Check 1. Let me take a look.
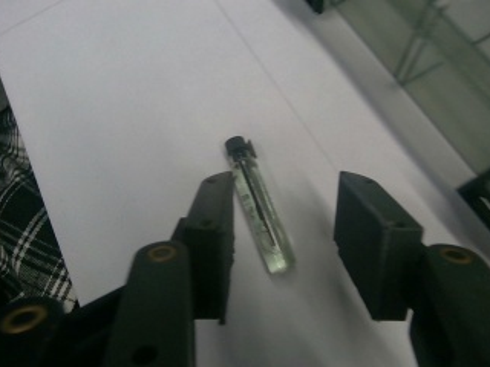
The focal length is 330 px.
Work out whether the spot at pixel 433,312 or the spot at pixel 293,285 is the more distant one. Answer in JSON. {"answer": "spot at pixel 293,285"}
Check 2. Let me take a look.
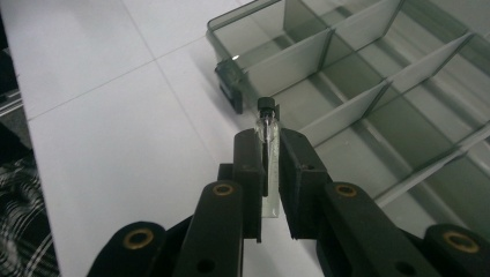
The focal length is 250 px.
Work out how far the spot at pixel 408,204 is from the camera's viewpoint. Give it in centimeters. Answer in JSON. {"answer_cm": 14.6}
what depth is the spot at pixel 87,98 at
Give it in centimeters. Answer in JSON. {"answer_cm": 19.6}
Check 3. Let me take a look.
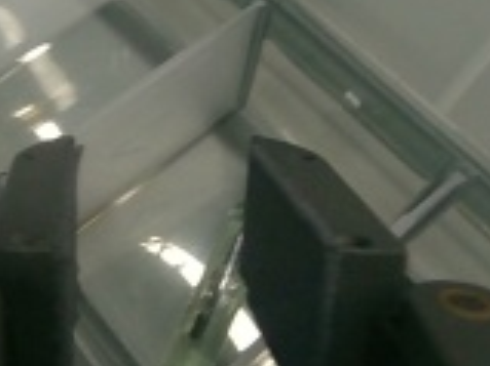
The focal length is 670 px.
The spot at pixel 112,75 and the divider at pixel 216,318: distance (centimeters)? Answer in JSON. {"answer_cm": 6.8}
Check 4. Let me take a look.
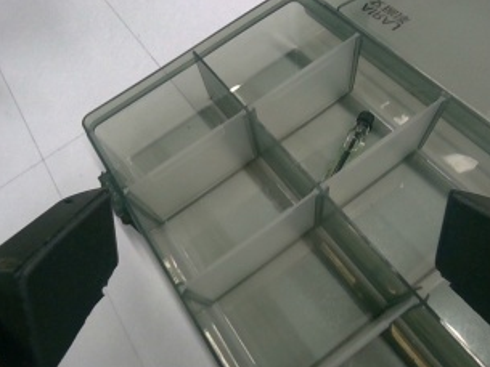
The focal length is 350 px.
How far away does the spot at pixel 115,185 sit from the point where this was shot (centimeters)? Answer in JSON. {"answer_cm": 15.2}
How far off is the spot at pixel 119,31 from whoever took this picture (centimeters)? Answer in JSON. {"answer_cm": 24.8}
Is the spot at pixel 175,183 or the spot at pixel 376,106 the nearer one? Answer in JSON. {"answer": "spot at pixel 175,183"}
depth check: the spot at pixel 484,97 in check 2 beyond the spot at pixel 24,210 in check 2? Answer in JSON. {"answer": false}
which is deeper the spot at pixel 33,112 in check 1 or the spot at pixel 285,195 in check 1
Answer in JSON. {"answer": "spot at pixel 33,112 in check 1"}
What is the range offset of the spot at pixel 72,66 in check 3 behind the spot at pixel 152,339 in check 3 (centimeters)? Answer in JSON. {"answer_cm": 2.6}
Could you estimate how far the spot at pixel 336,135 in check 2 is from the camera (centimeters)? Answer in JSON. {"answer_cm": 16.7}
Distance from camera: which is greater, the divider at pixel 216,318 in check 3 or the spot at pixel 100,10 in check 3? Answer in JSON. {"answer": "spot at pixel 100,10 in check 3"}
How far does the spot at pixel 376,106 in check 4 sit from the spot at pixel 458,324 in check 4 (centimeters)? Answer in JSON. {"answer_cm": 11.1}
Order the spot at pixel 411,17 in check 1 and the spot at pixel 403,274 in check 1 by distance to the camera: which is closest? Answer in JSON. {"answer": "spot at pixel 403,274 in check 1"}
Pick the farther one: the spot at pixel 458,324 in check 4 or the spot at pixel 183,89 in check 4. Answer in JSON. {"answer": "spot at pixel 183,89 in check 4"}
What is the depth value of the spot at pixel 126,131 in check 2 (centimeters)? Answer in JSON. {"answer_cm": 18.1}
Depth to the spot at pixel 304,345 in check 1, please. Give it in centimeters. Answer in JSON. {"answer_cm": 11.1}
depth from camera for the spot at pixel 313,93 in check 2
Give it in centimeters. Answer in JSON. {"answer_cm": 18.2}
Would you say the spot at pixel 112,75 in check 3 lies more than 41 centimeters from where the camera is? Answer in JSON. {"answer": false}
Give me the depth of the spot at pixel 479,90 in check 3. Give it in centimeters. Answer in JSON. {"answer_cm": 18.2}
